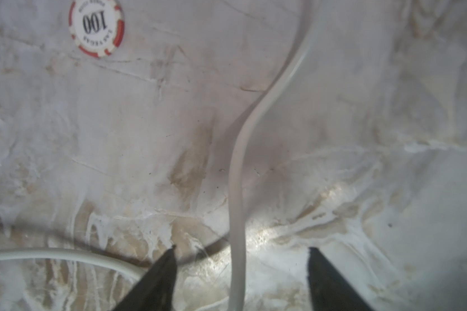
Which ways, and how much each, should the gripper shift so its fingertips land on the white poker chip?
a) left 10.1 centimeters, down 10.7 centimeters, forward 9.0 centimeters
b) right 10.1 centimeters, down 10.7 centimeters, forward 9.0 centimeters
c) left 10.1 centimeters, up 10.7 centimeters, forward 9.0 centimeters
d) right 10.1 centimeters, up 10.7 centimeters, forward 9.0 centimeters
c
